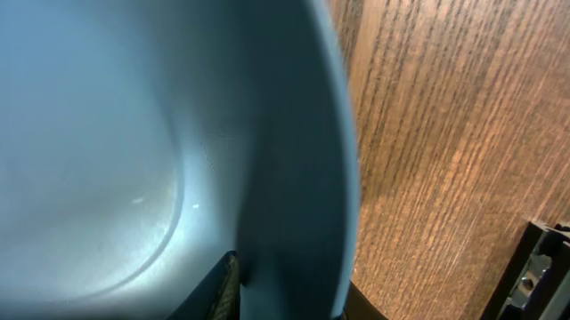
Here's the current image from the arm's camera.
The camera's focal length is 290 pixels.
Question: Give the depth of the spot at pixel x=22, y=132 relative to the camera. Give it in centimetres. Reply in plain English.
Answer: Somewhere near 8.5 centimeters.

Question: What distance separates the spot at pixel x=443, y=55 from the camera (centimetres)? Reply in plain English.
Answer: Depth: 8.8 centimeters.

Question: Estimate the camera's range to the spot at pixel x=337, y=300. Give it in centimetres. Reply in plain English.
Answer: 6.2 centimeters.

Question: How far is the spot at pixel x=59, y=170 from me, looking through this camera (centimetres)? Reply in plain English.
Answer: It's about 8.9 centimeters away.

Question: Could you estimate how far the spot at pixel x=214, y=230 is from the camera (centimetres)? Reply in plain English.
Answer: It's roughly 10.0 centimeters from the lens.

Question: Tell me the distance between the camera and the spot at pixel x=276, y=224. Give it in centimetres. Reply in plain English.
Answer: About 9.3 centimeters.

